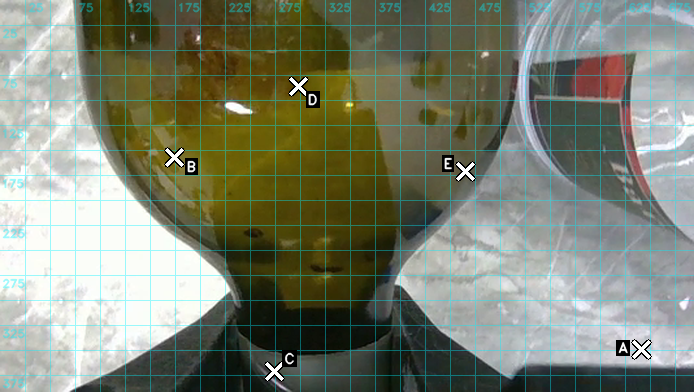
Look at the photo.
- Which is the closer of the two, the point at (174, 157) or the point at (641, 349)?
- The point at (174, 157).
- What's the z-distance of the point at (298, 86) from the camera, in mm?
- 77 mm.
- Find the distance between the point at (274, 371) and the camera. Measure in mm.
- 102 mm.
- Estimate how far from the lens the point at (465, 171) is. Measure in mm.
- 88 mm.
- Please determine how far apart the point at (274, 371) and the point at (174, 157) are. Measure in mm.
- 44 mm.
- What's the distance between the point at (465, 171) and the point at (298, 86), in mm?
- 29 mm.
